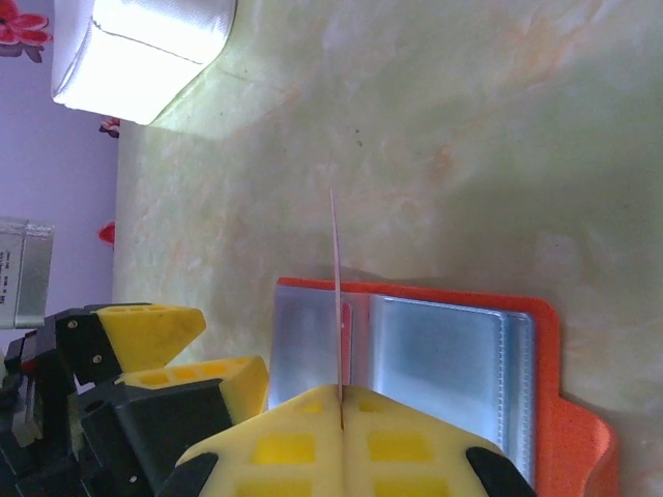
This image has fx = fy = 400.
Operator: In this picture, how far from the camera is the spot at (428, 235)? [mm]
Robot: 164
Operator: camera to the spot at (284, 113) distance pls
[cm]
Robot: 24.9
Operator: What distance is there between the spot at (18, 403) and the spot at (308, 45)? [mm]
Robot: 224
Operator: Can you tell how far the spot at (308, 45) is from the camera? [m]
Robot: 0.233
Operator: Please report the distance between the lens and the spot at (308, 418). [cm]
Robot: 7.5
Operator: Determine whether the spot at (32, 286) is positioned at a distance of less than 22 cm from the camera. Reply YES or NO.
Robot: YES.
